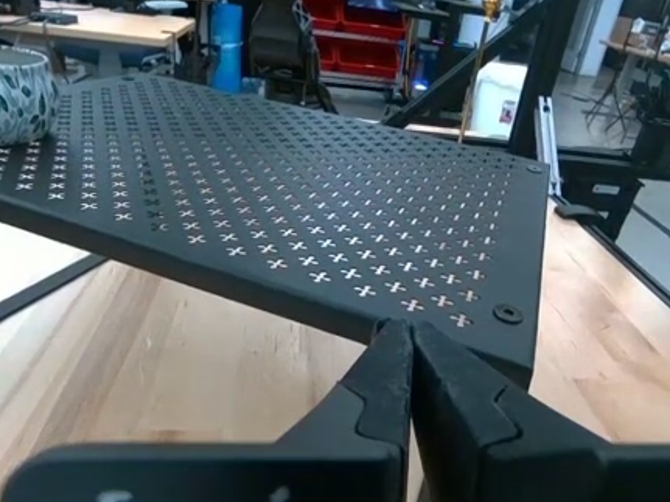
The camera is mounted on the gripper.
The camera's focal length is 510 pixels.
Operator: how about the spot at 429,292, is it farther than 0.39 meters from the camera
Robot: nope
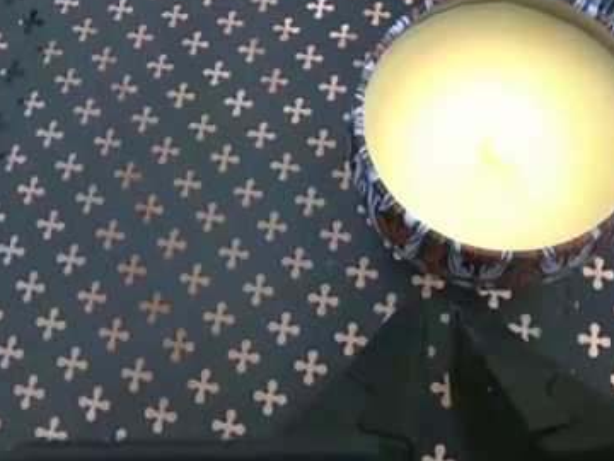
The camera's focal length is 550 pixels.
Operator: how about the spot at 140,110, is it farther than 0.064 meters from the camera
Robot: yep
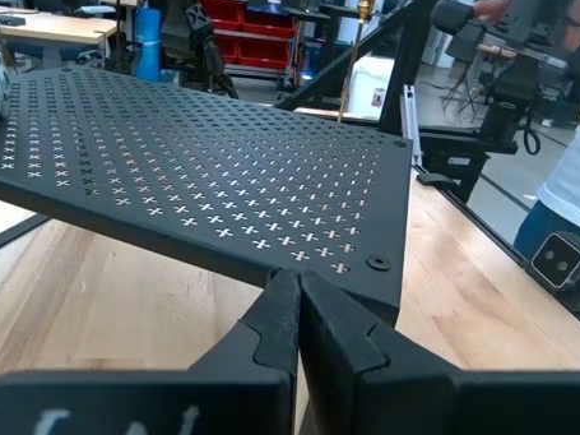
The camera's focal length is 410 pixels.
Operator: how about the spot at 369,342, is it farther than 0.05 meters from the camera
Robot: yep
